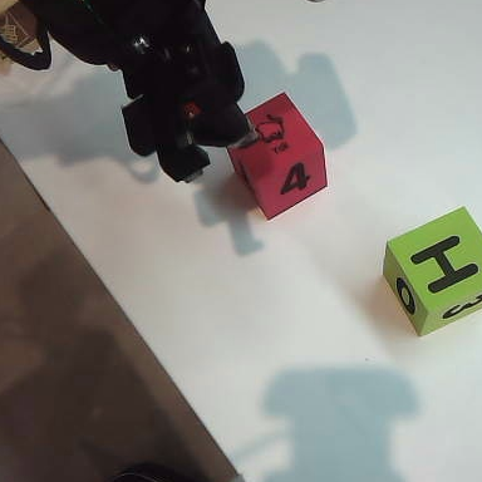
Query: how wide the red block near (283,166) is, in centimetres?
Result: 5 centimetres
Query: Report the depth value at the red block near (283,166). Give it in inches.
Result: 14 inches
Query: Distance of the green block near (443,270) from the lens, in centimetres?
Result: 32 centimetres
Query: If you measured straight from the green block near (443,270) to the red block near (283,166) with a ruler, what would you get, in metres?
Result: 0.12 metres
